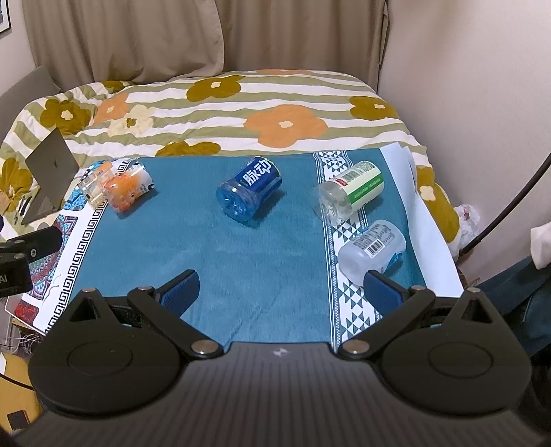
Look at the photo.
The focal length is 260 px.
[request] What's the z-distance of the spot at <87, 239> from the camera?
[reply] around 14.1in
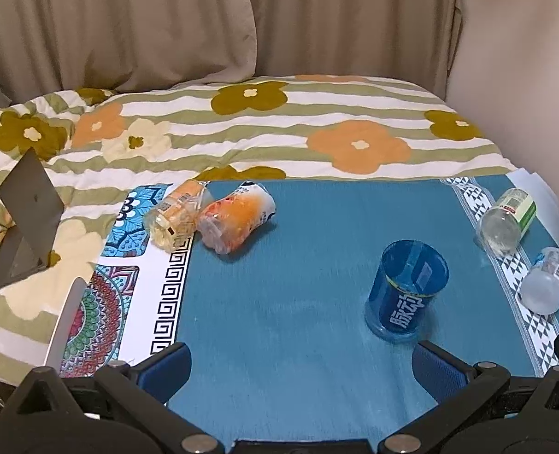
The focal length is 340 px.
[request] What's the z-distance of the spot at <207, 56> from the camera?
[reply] around 51.3in
